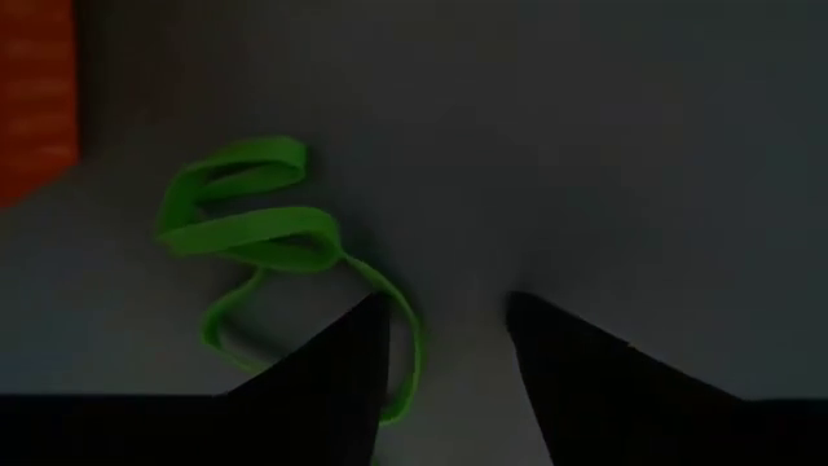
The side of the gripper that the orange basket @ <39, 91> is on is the left.
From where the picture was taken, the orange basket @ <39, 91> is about 90 millimeters away.
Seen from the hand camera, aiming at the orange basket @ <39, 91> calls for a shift up.
